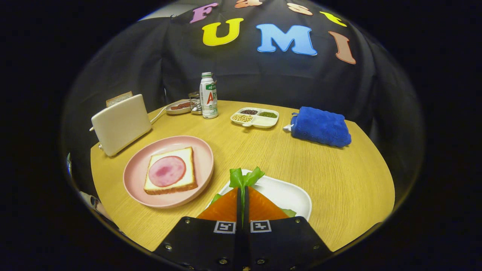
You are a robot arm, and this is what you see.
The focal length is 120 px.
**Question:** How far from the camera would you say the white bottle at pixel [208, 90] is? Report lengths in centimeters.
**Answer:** 40.1cm

